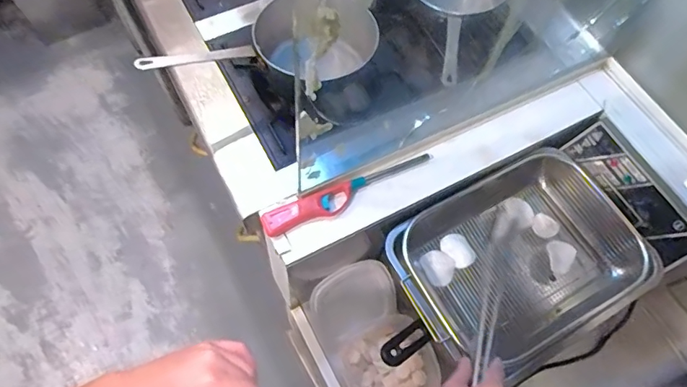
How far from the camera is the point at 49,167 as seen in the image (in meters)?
1.707

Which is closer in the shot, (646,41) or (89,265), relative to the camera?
(646,41)

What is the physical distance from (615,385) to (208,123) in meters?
0.901

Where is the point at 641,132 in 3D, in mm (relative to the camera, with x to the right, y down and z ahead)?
(487, -100, 769)

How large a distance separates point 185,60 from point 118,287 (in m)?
1.082

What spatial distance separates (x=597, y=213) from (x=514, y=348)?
0.253m

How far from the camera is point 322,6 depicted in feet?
1.236

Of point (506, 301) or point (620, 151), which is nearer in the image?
point (506, 301)

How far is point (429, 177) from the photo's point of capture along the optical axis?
28.23 inches

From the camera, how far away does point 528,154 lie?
759mm

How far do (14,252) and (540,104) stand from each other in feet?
5.509

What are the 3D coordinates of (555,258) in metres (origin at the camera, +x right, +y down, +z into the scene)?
(0.334, 0.102, 0.743)

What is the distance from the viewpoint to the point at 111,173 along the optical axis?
1.670 meters

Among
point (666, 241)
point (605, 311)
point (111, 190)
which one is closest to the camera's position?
point (605, 311)

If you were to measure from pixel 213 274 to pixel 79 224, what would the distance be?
0.540 metres

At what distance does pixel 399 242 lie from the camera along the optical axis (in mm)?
704

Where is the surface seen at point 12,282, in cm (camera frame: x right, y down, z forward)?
(-108.2, 29.1, 154.2)

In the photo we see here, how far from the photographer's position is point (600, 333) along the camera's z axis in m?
0.873

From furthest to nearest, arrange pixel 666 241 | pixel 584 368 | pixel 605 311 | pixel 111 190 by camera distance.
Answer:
1. pixel 111 190
2. pixel 584 368
3. pixel 666 241
4. pixel 605 311

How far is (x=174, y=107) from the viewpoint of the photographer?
169.0 centimetres

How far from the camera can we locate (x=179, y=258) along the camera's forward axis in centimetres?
150.9

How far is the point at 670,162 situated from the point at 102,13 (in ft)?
6.963

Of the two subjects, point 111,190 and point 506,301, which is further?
point 111,190
